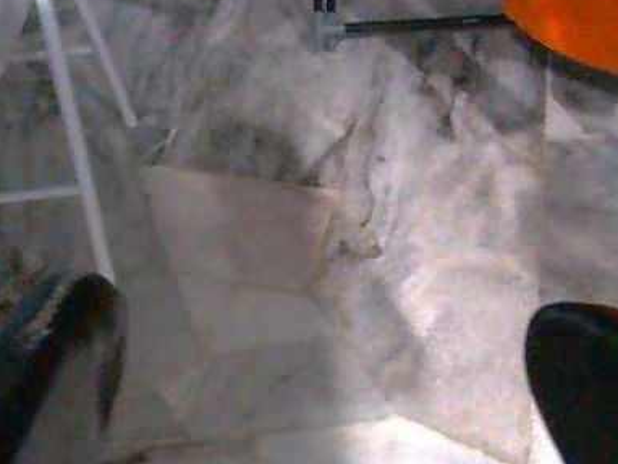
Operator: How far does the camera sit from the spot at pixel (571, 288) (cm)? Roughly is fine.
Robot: 85 cm
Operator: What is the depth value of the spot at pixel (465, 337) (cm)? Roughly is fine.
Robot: 81 cm
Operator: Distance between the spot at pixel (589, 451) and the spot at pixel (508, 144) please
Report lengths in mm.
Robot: 984 mm
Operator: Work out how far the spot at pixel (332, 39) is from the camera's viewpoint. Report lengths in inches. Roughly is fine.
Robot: 46 in
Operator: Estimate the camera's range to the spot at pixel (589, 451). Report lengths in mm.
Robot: 86 mm
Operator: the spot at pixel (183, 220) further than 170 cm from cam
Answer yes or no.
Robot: No
